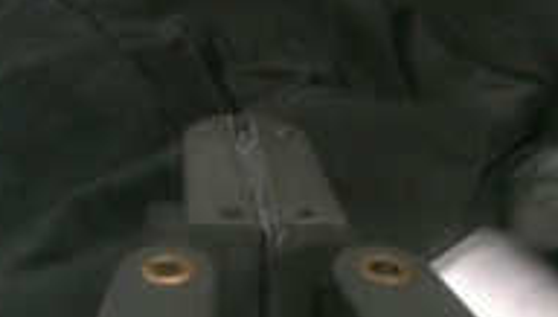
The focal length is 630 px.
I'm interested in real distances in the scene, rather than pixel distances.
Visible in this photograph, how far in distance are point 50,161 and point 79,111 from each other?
0.016m

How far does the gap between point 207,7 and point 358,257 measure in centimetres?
17.0

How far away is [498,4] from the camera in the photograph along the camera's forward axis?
30.9 cm

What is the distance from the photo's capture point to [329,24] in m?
0.249

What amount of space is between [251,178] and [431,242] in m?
0.136

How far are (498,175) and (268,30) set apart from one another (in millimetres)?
96

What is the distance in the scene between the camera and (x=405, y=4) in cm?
27.5

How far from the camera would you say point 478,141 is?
23.5 centimetres

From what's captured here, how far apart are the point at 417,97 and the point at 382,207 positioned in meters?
0.057

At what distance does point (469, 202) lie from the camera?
0.748 ft

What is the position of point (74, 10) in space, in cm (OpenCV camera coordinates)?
(-6.6, -4.8, 19.5)

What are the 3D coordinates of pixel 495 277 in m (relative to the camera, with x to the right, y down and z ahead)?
(0.070, 0.039, 0.225)

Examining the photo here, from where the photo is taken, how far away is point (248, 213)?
8.3cm

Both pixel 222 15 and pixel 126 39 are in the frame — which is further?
pixel 222 15

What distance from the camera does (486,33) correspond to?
11.57 inches

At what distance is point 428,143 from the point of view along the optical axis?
22.5cm

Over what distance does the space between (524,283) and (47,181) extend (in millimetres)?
162

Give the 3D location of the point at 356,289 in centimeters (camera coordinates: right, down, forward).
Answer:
(0.8, 1.4, 7.1)

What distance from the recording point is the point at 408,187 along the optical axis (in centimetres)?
21.5
